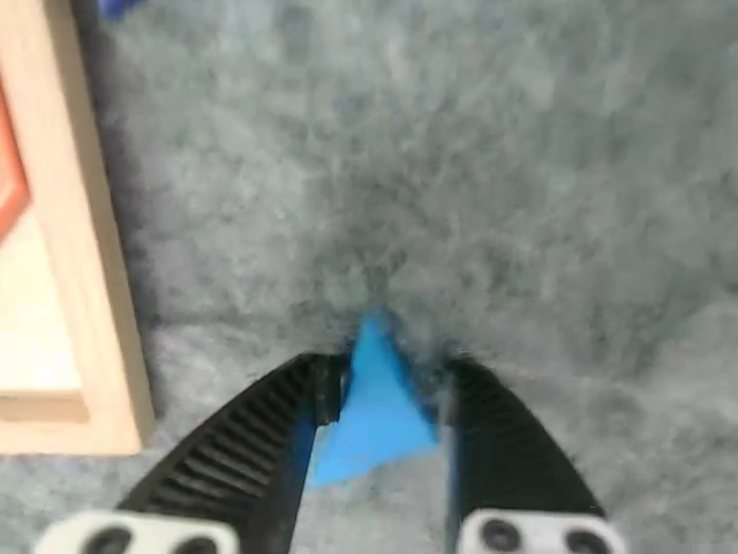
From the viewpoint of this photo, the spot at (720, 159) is 0.099 m away.
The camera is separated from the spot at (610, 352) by 0.119 m.
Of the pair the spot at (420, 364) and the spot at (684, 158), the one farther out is the spot at (420, 364).
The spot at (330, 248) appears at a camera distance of 0.111 m.
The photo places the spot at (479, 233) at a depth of 0.108 m.
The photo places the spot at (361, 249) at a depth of 0.111 m.
